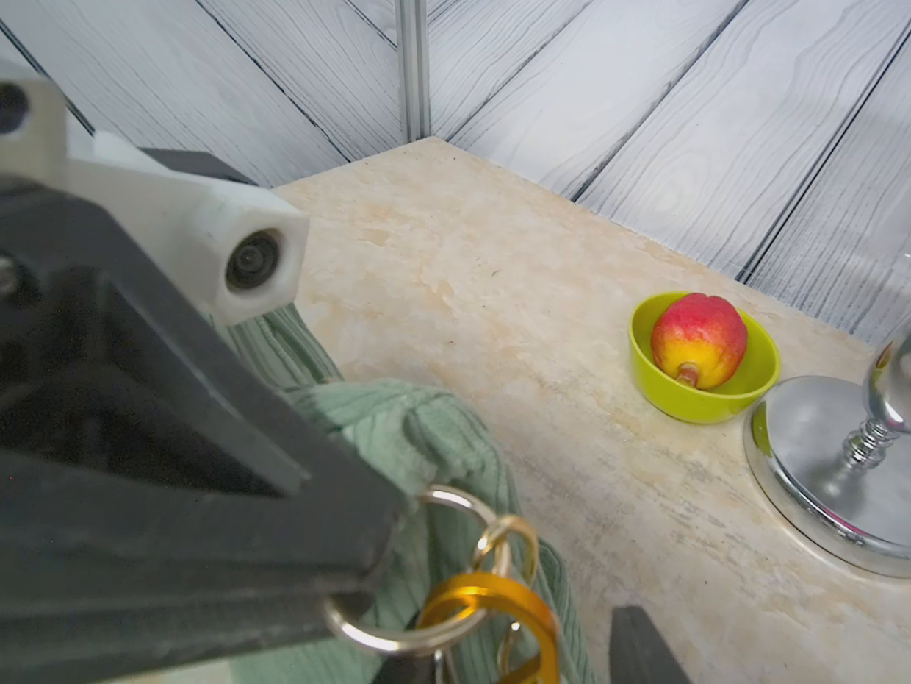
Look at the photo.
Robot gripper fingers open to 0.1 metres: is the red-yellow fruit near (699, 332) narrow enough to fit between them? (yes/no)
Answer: Yes.
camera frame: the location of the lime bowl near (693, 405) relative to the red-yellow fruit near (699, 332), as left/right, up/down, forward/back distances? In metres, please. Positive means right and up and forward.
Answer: [-0.004, -0.047, -0.002]
